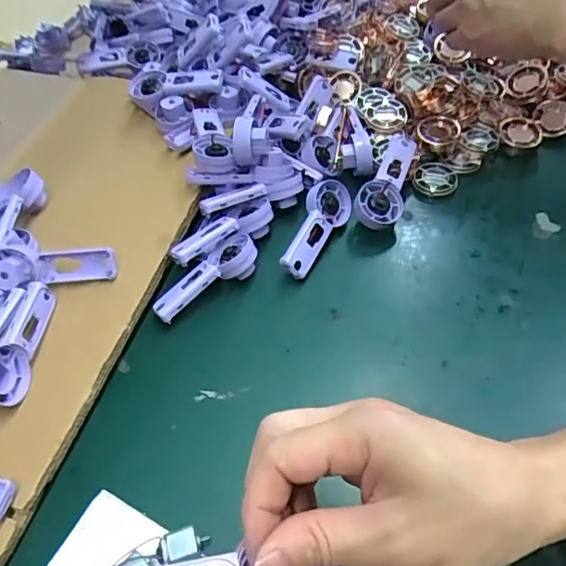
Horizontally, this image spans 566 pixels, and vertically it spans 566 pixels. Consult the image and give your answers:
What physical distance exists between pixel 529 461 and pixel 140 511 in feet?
0.74

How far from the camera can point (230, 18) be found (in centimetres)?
55.1

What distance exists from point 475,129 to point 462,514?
0.39 meters

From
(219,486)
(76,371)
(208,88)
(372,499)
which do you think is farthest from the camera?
(208,88)

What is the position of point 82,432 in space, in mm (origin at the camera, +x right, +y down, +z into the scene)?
(-137, 103, 354)

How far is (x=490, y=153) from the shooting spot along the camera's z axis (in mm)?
481

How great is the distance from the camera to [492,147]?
1.577 ft

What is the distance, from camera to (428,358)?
0.37 meters

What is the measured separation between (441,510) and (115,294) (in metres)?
0.29

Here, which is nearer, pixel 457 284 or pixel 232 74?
pixel 457 284

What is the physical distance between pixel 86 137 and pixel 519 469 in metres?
0.50

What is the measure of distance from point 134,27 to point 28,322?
42.2cm

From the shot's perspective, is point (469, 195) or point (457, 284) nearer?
point (457, 284)

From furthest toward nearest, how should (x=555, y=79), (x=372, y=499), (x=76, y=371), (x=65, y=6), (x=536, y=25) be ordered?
(x=65, y=6) > (x=555, y=79) > (x=536, y=25) > (x=76, y=371) > (x=372, y=499)

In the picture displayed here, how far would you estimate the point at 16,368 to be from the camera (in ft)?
1.16

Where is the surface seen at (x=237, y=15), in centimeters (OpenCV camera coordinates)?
(-5.0, -29.0, 55.9)

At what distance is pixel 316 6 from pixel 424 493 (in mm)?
565

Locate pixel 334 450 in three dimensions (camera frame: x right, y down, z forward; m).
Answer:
(0.021, 0.067, 0.207)

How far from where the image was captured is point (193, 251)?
408 mm

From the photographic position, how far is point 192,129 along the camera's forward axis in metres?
0.48

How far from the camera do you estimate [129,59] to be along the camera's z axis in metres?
0.58

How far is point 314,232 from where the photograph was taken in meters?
0.42

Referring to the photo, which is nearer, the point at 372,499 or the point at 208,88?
the point at 372,499
